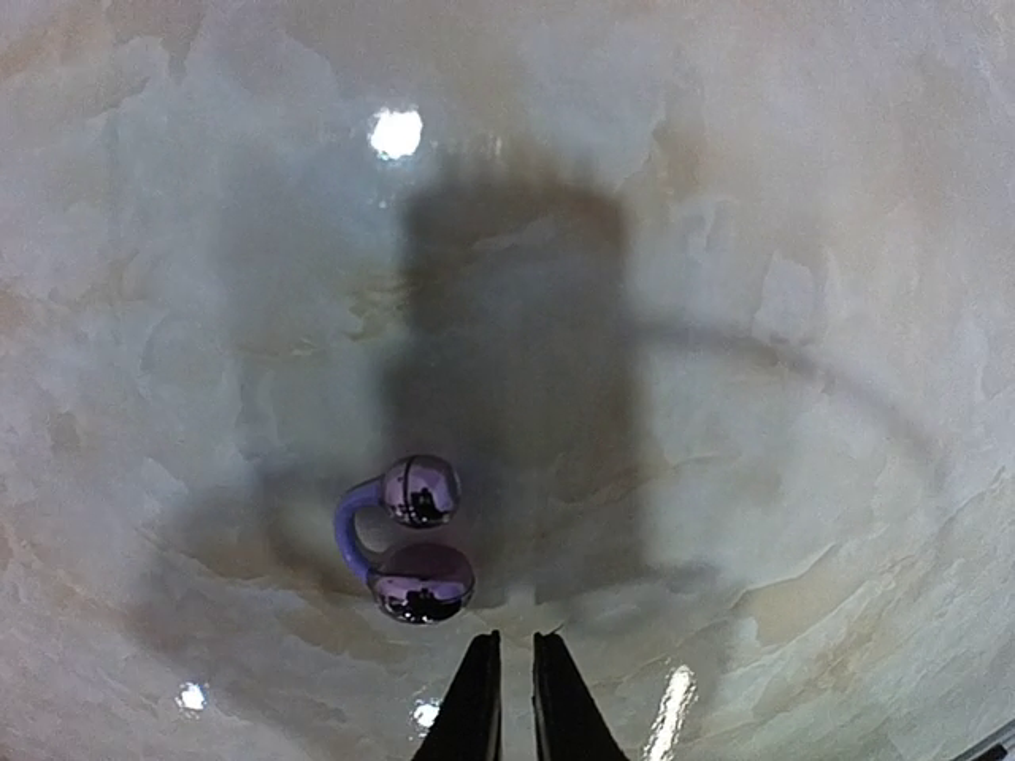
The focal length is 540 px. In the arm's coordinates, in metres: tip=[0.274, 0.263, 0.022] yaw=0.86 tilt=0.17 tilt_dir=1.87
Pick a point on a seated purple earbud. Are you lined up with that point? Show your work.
Seated purple earbud: at (421, 582)
Going straight down, the gripper lands at: (509, 612)
Error right in the picture ~ -0.017 m
Error up in the picture ~ 0.018 m
Picture right, in the arm's axes = (cos(yaw), sin(yaw)) = (cos(0.86), sin(0.86)) = (0.652, 0.758)
Picture up, in the arm's axes = (-sin(yaw), cos(yaw)) = (-0.758, 0.652)
Move = error right * picture right + error up * picture up = -0.017 * (0.652, 0.758) + 0.018 * (-0.758, 0.652) = (-0.025, -0.001) m
Goal = tip + move = (0.274, 0.263) + (-0.025, -0.001) = (0.249, 0.262) m
Distance to move = sqrt((-0.025)**2 + (-0.001)**2) = 0.025 m
Lined up (within 0.02 m)? 0.025 >= 0.02, so no
